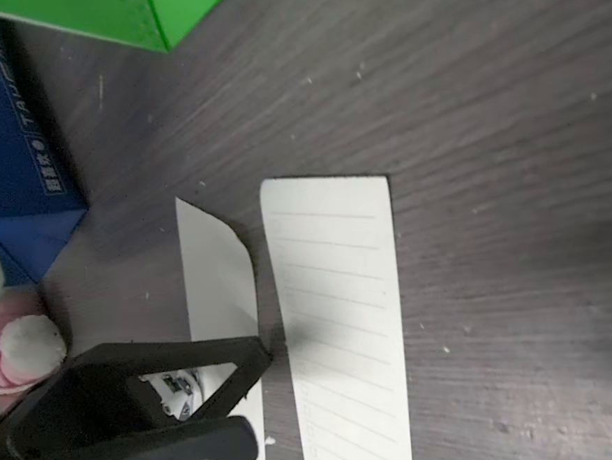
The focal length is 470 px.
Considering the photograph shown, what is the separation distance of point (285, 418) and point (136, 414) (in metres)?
0.063

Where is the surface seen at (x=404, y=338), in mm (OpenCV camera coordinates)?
(34, 35, 156)

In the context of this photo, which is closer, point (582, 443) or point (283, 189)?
point (582, 443)

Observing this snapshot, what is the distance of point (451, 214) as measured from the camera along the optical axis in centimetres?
13.2

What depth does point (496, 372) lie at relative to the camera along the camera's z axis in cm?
12.7

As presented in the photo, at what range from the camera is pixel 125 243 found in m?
0.347

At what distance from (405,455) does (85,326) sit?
38.4 cm

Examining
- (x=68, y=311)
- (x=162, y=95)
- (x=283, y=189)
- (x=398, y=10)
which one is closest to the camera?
(x=398, y=10)

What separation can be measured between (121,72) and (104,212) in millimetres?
109

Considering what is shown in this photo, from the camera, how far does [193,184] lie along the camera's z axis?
0.254m

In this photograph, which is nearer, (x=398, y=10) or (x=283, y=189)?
(x=398, y=10)

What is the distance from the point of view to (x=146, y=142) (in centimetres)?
28.7

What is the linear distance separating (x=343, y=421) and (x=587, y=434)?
0.106 m

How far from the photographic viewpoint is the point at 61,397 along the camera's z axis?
210 millimetres

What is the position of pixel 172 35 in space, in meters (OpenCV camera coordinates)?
(-0.046, -0.066, 0.197)

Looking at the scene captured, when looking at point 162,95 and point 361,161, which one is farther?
point 162,95

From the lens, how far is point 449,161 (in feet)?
0.422

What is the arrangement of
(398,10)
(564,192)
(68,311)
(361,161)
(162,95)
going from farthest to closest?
(68,311) > (162,95) > (361,161) > (398,10) > (564,192)

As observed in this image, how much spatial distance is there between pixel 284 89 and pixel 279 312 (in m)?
0.087

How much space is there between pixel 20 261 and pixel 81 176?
9.6 centimetres

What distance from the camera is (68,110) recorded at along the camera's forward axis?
14.78 inches

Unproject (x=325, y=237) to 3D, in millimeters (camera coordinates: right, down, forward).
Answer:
(9, 3, 178)

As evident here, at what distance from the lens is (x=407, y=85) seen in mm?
136
